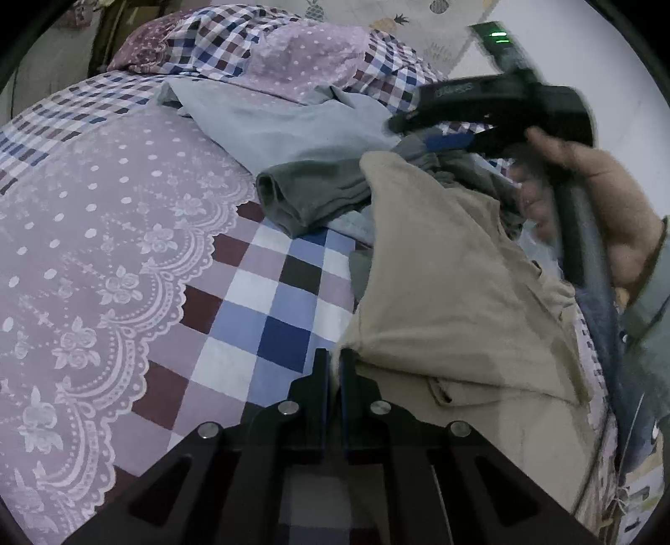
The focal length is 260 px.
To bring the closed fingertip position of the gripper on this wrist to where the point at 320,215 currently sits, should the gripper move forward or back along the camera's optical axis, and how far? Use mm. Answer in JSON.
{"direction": "forward", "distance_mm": 54}

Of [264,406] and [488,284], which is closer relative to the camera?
[264,406]

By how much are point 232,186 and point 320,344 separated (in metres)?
0.148

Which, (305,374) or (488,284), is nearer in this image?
(305,374)

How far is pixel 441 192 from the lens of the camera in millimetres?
203

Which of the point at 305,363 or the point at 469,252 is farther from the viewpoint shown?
the point at 469,252

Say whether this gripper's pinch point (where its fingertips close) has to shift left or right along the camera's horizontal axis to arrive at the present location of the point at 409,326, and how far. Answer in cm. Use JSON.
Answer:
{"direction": "right", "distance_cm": 4.6}

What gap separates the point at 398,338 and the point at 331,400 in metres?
0.052

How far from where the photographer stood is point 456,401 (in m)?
0.135

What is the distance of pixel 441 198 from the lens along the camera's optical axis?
20.0 cm

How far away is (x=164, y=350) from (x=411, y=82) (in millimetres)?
636

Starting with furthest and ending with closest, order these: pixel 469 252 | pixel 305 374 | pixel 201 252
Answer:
pixel 469 252, pixel 201 252, pixel 305 374

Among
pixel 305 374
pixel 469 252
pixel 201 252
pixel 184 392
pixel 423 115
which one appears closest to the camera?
pixel 184 392

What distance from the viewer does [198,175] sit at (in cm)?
18.1

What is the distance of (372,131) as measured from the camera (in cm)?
29.5

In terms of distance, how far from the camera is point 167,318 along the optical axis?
0.103 meters

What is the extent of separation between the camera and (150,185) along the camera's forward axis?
15.1 cm

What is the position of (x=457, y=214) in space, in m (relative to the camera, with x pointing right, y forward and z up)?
(0.114, 0.205, 0.069)

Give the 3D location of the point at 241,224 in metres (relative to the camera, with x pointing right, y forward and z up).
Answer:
(-0.061, 0.167, 0.046)

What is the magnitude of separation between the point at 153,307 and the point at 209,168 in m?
0.148

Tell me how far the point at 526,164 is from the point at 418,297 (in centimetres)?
13.3

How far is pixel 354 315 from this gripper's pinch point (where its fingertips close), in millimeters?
29

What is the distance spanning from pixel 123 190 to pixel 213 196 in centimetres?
7.6

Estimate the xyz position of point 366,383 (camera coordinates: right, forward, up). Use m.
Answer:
(0.014, 0.094, -0.036)

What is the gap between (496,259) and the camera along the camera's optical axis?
0.232 meters

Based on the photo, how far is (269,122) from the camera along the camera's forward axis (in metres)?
0.260

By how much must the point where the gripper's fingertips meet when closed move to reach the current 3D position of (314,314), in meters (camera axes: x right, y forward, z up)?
(-0.009, 0.011, 0.022)
